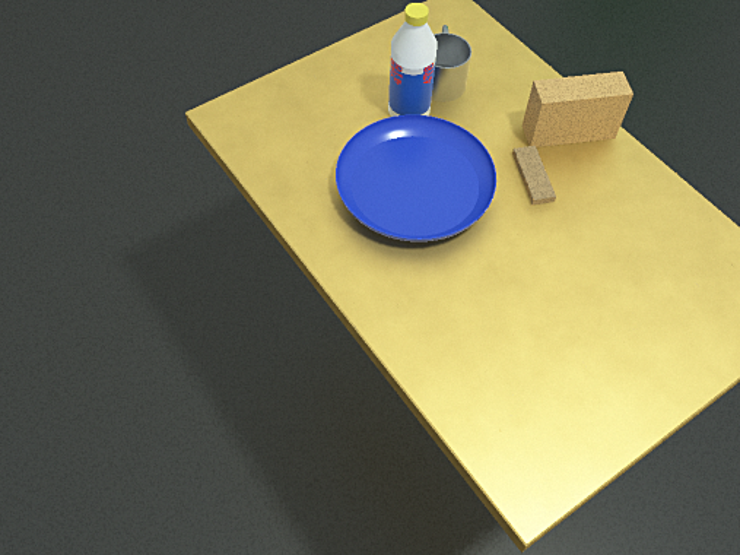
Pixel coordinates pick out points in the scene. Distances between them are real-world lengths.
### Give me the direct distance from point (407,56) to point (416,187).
172 mm

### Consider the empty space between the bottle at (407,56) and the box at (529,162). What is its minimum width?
136 mm

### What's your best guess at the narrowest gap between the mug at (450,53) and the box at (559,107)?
102 mm

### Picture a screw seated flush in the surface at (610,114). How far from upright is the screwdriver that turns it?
90°

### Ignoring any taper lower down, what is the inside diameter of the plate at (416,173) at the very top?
212 mm

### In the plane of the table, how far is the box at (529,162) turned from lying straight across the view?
79°

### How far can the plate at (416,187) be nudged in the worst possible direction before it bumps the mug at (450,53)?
60 mm

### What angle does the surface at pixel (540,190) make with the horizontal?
2°

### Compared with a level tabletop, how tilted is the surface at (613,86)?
0°

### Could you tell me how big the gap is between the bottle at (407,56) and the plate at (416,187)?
9 mm

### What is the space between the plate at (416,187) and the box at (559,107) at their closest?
73 mm

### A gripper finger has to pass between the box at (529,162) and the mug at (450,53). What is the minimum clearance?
129 mm

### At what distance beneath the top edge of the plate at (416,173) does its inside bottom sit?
22 mm

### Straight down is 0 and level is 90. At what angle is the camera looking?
33°

